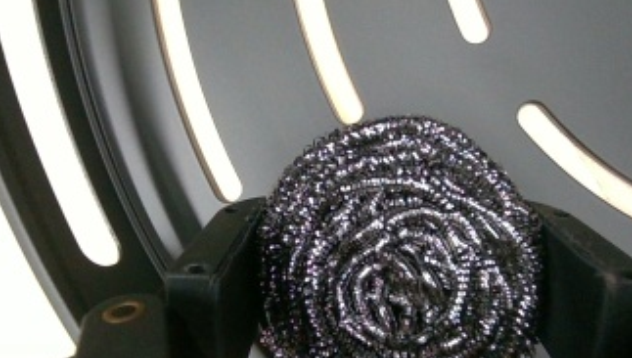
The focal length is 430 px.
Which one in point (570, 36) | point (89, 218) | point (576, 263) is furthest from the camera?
point (89, 218)

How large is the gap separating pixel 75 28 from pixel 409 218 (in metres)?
0.12

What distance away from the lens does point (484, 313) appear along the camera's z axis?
0.06m

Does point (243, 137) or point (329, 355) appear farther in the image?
point (243, 137)

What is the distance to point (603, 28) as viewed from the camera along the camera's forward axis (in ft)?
0.36

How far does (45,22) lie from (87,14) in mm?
13

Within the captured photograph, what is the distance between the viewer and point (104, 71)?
12.8 cm

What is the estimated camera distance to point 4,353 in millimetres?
136

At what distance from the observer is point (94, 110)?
0.419 feet

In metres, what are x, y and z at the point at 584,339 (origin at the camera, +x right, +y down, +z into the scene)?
(0.043, 0.026, 0.064)

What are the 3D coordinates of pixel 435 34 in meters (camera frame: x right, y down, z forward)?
(0.033, -0.040, 0.116)

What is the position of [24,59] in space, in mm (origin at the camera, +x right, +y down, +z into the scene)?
(-87, -35, 134)

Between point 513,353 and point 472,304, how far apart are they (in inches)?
0.48

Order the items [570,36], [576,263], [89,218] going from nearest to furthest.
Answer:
[576,263] → [570,36] → [89,218]

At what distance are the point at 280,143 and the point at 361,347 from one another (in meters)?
0.07

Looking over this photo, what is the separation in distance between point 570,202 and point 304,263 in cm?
8.2

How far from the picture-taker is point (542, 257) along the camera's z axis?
0.07 metres

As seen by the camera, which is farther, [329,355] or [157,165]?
[157,165]

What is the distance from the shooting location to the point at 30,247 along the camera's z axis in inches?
3.53

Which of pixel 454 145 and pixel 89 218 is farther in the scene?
pixel 89 218

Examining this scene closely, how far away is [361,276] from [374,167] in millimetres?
18

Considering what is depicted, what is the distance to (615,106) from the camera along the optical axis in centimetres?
10.9

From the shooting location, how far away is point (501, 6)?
11.3cm
